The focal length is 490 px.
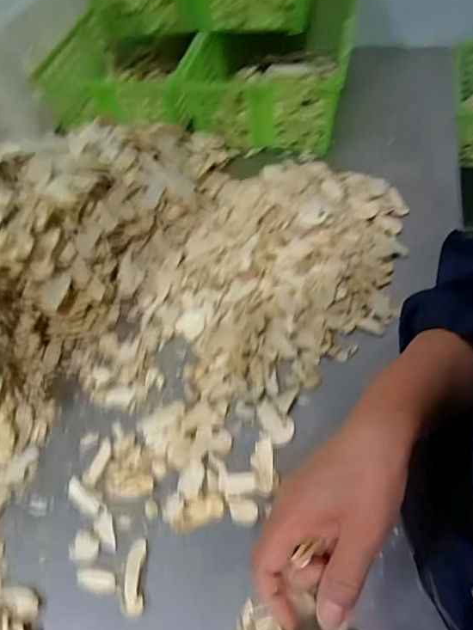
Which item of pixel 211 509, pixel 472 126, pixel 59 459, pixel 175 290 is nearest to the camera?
pixel 211 509

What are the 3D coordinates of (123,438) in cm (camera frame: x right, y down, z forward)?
(-10.8, 12.1, 45.6)

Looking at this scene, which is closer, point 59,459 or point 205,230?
point 59,459

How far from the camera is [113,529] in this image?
0.404 m

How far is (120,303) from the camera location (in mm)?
570

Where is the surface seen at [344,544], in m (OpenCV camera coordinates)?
(0.067, 0.145, 0.294)

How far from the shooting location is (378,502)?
29.6 centimetres

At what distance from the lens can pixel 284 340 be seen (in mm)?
505

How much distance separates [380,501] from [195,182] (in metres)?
0.492

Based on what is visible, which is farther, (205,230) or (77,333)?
(205,230)

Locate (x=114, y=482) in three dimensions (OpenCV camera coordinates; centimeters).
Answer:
(-10.9, 15.2, 42.5)

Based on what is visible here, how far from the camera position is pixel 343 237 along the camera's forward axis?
0.574 meters

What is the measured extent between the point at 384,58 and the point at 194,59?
1.151 ft

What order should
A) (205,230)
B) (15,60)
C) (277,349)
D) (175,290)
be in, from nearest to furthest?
(277,349), (175,290), (205,230), (15,60)

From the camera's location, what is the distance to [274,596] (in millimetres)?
303

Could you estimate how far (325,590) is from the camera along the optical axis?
0.289 m

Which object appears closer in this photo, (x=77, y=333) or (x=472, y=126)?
(x=77, y=333)

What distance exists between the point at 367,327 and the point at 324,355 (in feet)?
0.192

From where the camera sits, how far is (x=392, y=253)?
0.576m

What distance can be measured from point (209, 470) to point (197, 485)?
17mm

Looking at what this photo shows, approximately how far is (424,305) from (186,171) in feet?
1.294

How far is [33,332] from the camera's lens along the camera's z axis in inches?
20.30

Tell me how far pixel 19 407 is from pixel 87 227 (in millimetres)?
204
